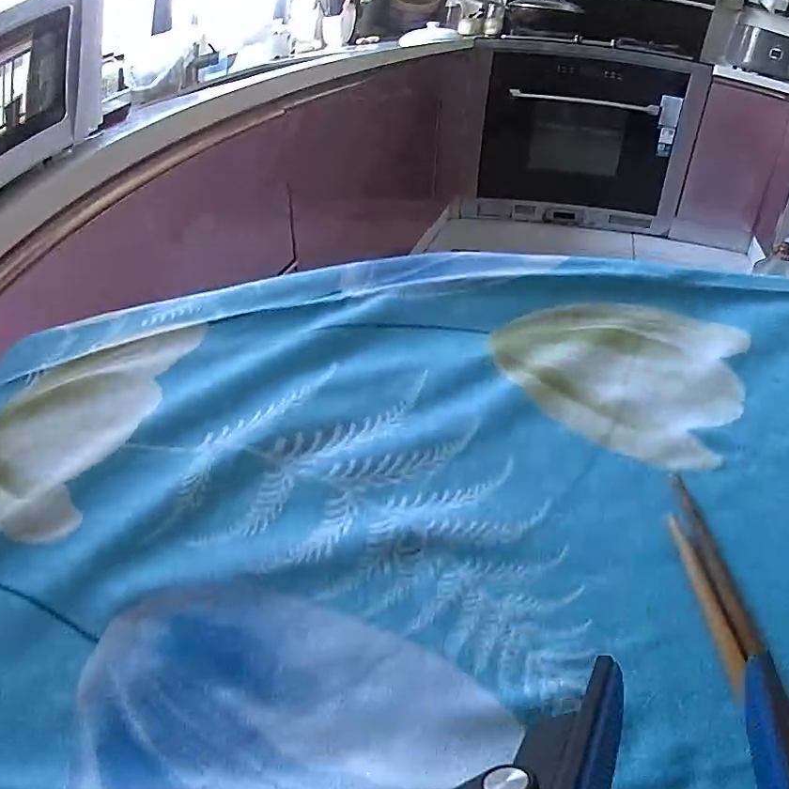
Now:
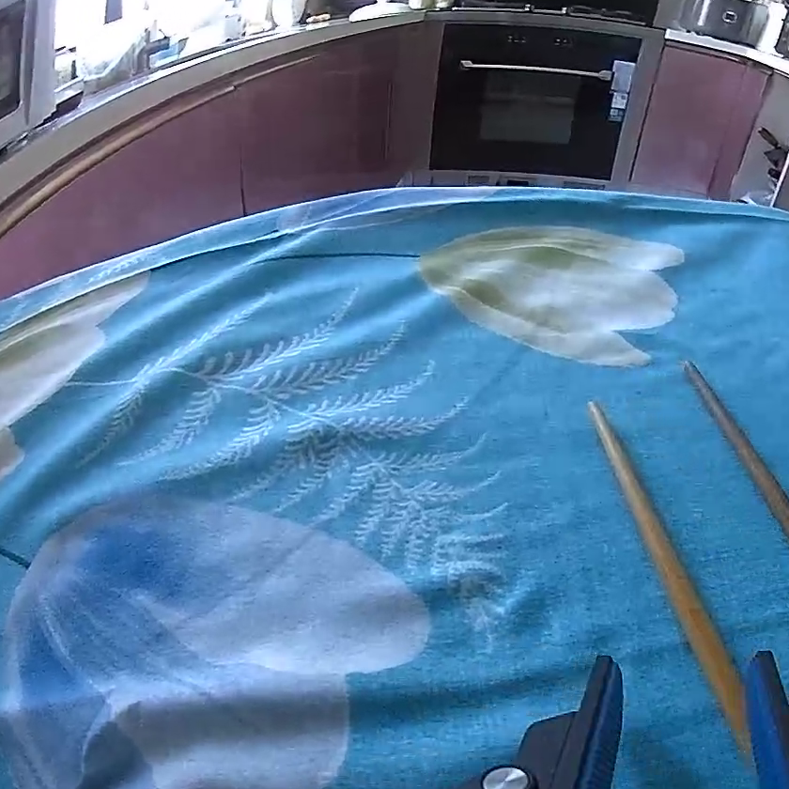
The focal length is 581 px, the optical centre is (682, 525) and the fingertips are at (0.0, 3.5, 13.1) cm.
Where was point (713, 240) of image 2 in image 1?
[777, 323]
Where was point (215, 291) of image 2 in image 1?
[279, 358]
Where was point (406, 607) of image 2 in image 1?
[502, 724]
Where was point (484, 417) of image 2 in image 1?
[565, 525]
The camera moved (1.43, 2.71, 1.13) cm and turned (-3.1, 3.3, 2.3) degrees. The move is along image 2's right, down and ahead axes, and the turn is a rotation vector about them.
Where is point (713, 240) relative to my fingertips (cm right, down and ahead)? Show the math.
Match in image 1: (777, 323)
Lens distortion: too large to triangulate
Depth ≈ 30.8 cm
Right of the camera ≈ 1.8 cm
Down from the camera ≈ -16.5 cm
Offset = (right, down, depth) - fingertips = (1.8, -16.5, 30.8) - (0.0, 3.5, 13.1) = (1.8, -20.0, 17.7) cm
Between the fingers? no
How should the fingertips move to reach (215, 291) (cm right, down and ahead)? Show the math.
Match in image 1: (279, 358)
Lens distortion: too large to triangulate
Depth ≈ 18.4 cm
Right of the camera ≈ -21.4 cm
Down from the camera ≈ -10.7 cm
Offset = (right, down, depth) - fingertips = (-21.4, -10.7, 18.4) - (0.0, 3.5, 13.1) = (-21.4, -14.2, 5.3) cm
Between the fingers? no
